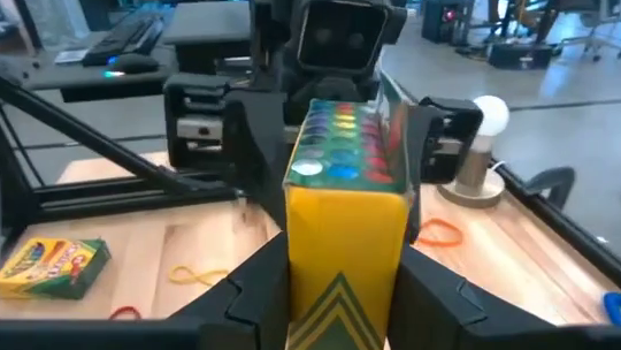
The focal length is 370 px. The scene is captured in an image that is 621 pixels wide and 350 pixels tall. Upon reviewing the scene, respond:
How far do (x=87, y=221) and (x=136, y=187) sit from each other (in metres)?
0.084

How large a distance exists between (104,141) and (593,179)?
100.01 inches

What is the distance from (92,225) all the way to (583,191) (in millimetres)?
2381

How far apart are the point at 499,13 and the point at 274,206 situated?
5.081 m

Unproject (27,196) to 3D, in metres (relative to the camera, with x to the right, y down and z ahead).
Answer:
(-0.397, 0.030, 0.509)

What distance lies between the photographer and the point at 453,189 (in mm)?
570

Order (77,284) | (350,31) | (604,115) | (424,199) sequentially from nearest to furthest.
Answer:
(350,31), (77,284), (424,199), (604,115)

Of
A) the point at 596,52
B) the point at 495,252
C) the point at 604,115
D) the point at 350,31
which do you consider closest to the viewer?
the point at 350,31

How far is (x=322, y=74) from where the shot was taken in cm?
22.1

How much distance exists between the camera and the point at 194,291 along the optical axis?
1.390 ft

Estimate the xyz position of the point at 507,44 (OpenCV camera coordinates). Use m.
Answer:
(2.069, -1.369, 3.937)

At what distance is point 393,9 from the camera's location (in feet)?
0.650

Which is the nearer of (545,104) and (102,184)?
(102,184)

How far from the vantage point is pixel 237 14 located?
1.125 meters

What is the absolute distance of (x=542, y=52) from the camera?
3.896 meters

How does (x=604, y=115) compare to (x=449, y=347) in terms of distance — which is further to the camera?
(x=604, y=115)

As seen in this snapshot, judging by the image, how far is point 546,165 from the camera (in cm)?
230.3

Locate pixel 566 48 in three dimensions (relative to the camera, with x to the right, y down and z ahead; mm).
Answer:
(3077, -1513, 4510)

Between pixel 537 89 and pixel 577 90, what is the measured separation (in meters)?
0.340

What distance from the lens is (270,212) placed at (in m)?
0.174

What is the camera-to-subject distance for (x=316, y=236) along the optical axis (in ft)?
0.265

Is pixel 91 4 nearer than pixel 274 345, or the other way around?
pixel 274 345

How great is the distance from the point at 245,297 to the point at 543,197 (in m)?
0.593
